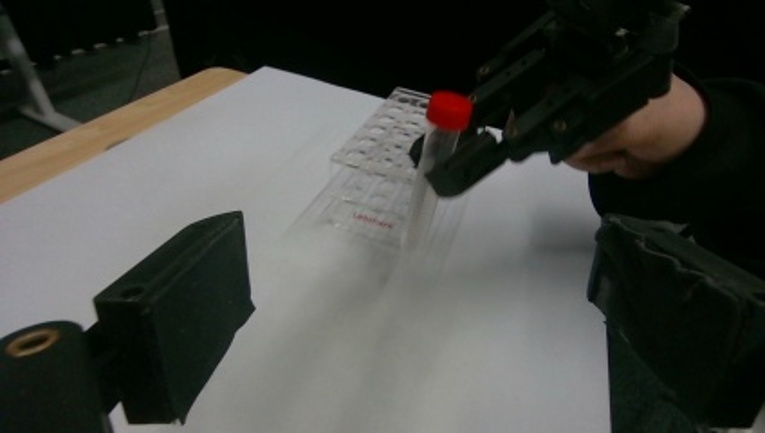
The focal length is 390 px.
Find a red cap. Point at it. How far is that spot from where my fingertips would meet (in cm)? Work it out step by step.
Where the fingertips would meet: at (415, 243), depth: about 11.4 cm
Red cap: at (450, 105), depth: about 18.6 cm
Forward = object depth - fingertip depth = 18.6 - 11.4 = 7.2 cm
Right of the fingertips: about 2.2 cm
Down from the fingertips: about -6.1 cm
Total distance = sqrt(forward^2 + right^2 + down^2) = sqrt(7.2^2 + 2.2^2 + (-6.1)^2) = 9.7 cm
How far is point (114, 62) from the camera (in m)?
1.975
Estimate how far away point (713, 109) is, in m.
0.231
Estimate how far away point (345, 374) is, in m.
0.255
